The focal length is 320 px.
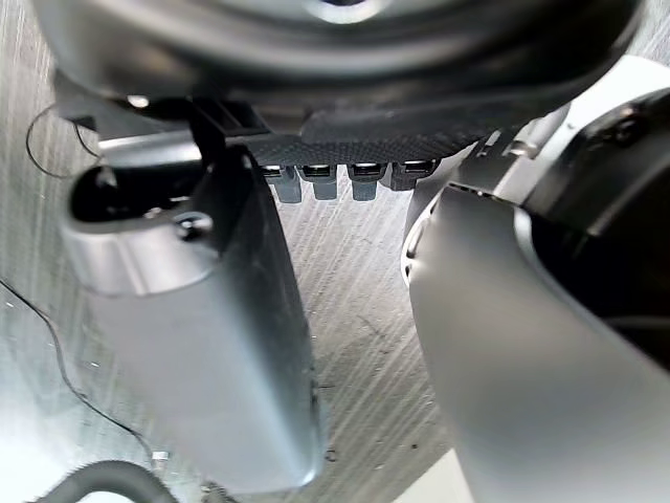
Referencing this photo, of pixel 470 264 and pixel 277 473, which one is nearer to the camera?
pixel 277 473

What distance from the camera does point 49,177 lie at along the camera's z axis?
76.4 cm

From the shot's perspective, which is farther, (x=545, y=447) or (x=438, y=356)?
(x=438, y=356)

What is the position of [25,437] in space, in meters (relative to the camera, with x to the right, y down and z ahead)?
(-1.194, 0.683, 1.171)

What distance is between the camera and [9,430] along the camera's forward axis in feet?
3.858

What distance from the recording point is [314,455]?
81 millimetres

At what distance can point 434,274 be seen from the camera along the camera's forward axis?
0.109 m

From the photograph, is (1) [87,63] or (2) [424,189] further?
(2) [424,189]

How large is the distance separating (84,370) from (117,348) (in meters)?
1.237

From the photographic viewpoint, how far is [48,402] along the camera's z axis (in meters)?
1.064

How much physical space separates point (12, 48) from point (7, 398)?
3.810 feet

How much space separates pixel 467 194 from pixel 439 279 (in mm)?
32

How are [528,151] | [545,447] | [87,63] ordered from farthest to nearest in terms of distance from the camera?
[528,151]
[545,447]
[87,63]

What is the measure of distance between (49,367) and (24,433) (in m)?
0.436

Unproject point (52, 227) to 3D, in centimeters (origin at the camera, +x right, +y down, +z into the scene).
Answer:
(-74.0, -7.5, 81.3)

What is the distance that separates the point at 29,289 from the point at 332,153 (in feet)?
4.014

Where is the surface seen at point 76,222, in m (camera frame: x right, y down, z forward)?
(-0.034, -0.004, 0.041)

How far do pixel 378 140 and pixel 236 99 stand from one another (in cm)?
3.2

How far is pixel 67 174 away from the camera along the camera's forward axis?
0.750 metres

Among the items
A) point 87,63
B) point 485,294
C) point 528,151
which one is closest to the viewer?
point 87,63

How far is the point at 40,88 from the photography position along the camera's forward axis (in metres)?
0.691

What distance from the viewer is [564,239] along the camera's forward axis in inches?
3.67

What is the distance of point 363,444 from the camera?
85.8cm
